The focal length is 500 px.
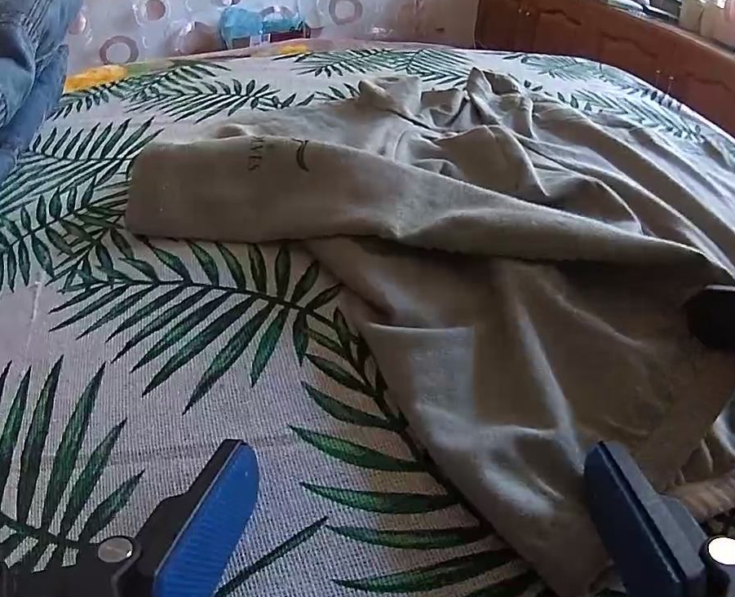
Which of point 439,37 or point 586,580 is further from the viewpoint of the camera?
point 439,37

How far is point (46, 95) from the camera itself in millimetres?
283

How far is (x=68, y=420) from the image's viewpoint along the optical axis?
0.439ft

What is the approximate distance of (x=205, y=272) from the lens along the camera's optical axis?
187 millimetres

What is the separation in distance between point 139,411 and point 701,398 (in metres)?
0.17

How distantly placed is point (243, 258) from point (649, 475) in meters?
0.16

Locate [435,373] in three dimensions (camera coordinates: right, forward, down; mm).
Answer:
(20, 149, 22)

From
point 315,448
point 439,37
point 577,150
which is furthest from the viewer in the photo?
point 439,37

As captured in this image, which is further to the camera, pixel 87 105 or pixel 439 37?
pixel 439 37

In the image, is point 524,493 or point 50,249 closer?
point 524,493

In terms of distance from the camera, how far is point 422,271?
18.1cm

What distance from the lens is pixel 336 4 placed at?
6.466 feet

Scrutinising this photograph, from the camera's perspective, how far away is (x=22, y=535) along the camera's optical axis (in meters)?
0.10

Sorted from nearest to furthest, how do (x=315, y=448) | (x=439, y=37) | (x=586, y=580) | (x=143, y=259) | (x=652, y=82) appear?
1. (x=586, y=580)
2. (x=315, y=448)
3. (x=143, y=259)
4. (x=652, y=82)
5. (x=439, y=37)

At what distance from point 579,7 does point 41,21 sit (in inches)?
75.55

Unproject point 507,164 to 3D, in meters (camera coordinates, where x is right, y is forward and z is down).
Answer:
(0.064, 0.223, -0.063)

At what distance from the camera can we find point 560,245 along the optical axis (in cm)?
16.9

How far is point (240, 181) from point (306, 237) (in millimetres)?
37

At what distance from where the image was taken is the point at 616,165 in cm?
26.4

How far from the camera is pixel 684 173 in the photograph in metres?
0.28

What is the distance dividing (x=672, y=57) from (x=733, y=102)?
275mm

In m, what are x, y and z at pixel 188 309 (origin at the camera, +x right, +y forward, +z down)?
(-0.063, 0.172, 0.003)

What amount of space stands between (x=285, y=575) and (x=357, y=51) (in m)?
0.41
